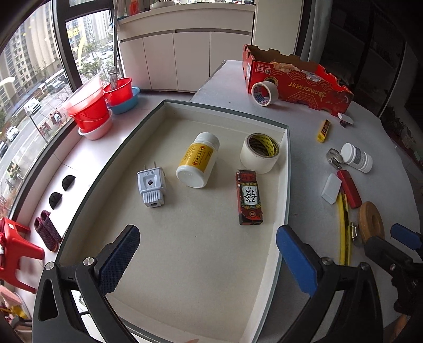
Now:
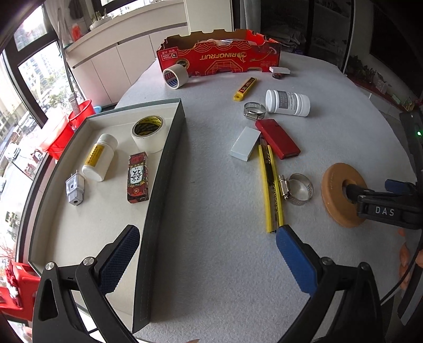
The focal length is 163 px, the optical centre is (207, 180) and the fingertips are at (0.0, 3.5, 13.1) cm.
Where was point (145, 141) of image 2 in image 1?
[262, 161]
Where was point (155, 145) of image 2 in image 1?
[266, 167]
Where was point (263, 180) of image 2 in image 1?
[341, 224]
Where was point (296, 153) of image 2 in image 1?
[359, 205]
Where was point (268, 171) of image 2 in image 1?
[345, 217]
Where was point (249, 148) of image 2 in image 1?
[336, 194]
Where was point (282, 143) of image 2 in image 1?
[354, 196]
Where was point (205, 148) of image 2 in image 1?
[302, 184]
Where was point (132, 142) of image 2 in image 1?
[233, 153]
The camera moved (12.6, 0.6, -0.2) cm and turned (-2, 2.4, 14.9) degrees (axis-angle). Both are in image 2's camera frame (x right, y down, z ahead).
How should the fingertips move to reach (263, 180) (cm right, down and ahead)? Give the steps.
In image 1: (341, 224)
Lens distortion: too large to triangulate
Depth by eye ≈ 17.1 cm
Right of the camera ≈ 6.1 cm
Down from the camera ≈ 0.0 cm
Offset = (right, down, depth) - fingertips = (6.1, 0.0, 17.1) - (0.0, 3.5, 13.1) = (6.1, -3.5, 4.0) cm
Would closing now pinch that exact spot? no
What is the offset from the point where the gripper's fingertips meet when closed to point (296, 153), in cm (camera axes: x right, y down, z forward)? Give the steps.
In image 1: (359, 205)
Lens distortion: too large to triangulate
Depth by eye ≈ 18.4 cm
Right of the camera ≈ 11.3 cm
Down from the camera ≈ -3.4 cm
Offset = (right, down, depth) - fingertips = (11.3, -3.4, 18.4) - (0.0, 3.5, 13.1) = (11.3, -6.9, 5.3) cm
Would closing now pinch that exact spot? no
